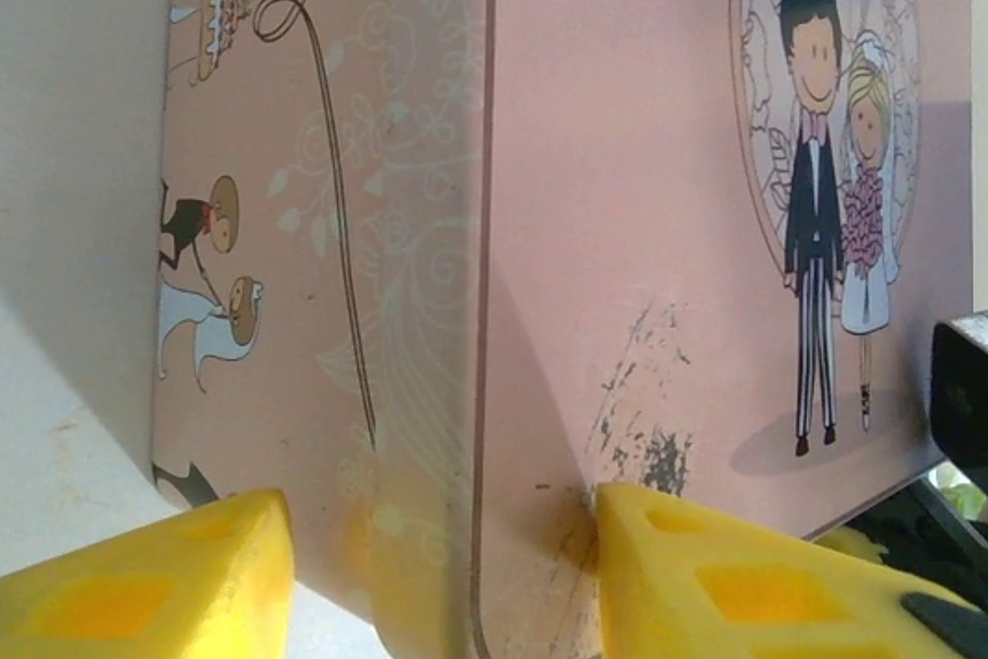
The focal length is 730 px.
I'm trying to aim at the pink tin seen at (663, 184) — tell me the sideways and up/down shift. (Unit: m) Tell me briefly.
Shift 0.034 metres to the right and 0.035 metres up.
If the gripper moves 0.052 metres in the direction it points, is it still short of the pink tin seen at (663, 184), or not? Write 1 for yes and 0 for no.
0
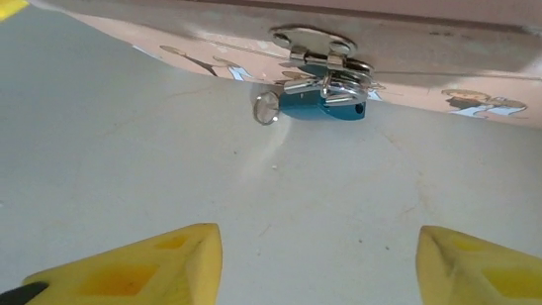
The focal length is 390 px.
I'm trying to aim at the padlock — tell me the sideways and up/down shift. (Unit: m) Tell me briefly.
Shift 0.002 metres to the right and 0.014 metres up.
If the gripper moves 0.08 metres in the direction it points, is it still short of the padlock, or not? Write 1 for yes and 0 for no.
0
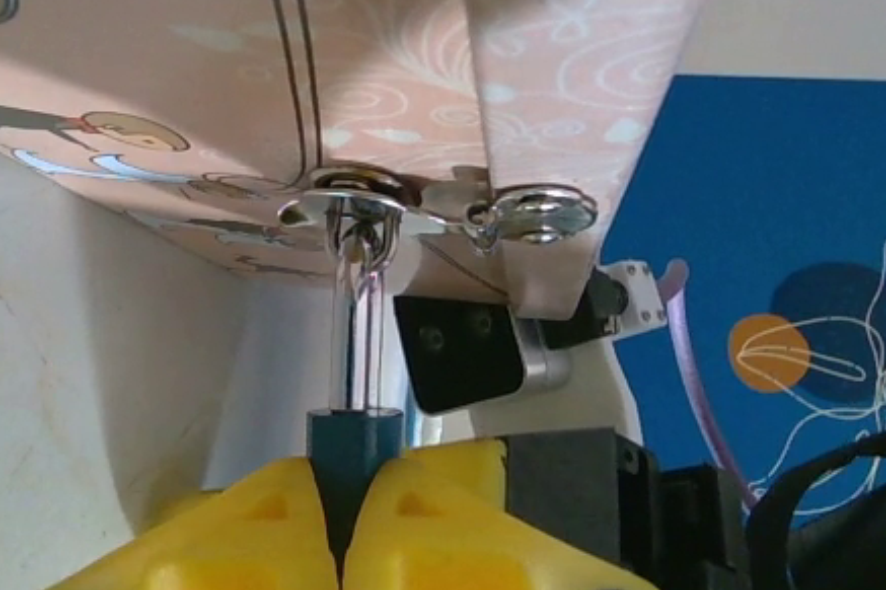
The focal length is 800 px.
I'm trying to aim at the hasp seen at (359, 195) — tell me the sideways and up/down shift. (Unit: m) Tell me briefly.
Shift 0.002 metres to the right and 0.031 metres up.
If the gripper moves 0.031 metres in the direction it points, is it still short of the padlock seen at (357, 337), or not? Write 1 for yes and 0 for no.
0
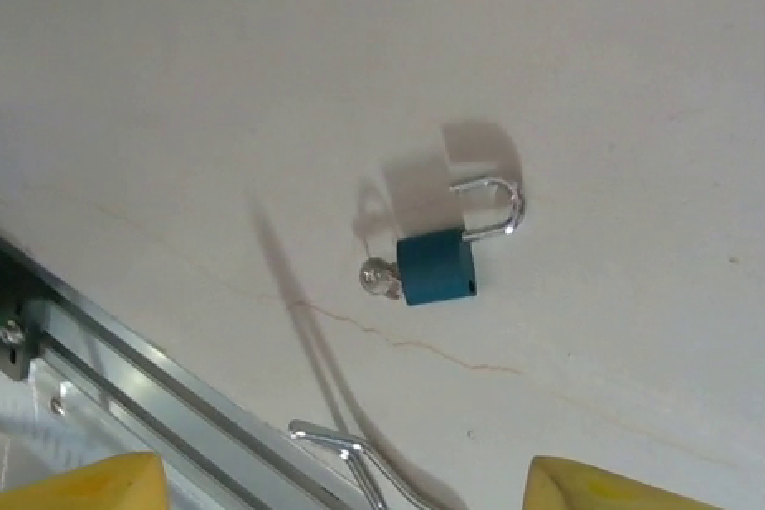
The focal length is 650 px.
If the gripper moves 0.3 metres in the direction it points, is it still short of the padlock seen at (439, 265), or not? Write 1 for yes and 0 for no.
0
